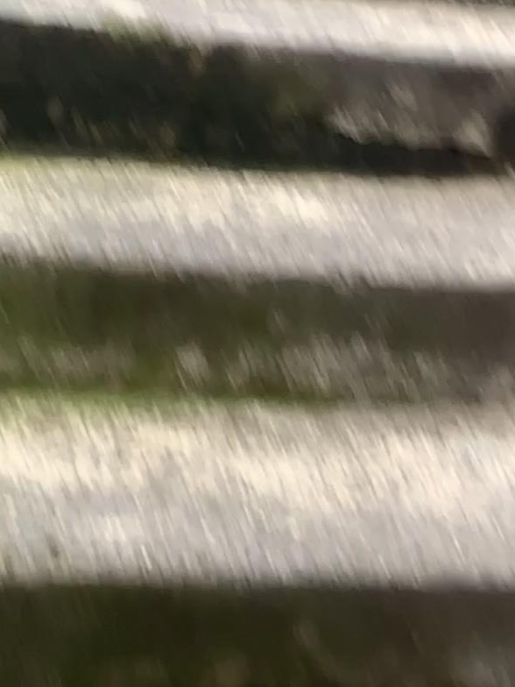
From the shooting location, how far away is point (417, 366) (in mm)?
1416

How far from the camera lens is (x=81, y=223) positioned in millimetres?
1380

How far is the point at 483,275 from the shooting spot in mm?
1415

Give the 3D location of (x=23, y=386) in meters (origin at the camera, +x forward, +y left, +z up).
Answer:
(1.35, 0.23, -0.04)

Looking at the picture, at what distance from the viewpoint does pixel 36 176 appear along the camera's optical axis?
1.48m

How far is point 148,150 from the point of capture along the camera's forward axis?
5.24 ft

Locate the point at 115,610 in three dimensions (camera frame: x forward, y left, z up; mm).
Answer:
(1131, 114, -213)

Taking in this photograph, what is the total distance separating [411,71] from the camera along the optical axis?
163 centimetres

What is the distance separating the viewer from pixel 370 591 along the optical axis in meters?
1.16

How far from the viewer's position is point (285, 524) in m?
1.21

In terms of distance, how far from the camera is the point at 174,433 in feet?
4.32
